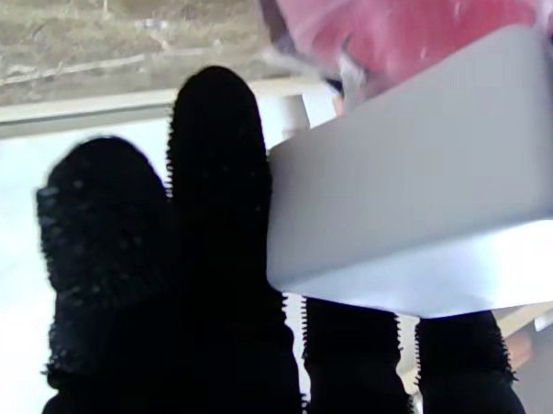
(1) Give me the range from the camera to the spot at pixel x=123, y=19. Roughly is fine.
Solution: 41 cm
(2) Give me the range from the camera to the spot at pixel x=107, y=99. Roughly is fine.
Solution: 55 cm
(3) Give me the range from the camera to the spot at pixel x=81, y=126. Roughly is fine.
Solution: 61 cm
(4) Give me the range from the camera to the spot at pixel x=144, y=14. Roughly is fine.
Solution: 41 cm
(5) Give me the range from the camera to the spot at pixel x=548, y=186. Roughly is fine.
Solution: 7 cm
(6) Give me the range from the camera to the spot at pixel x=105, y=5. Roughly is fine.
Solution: 39 cm
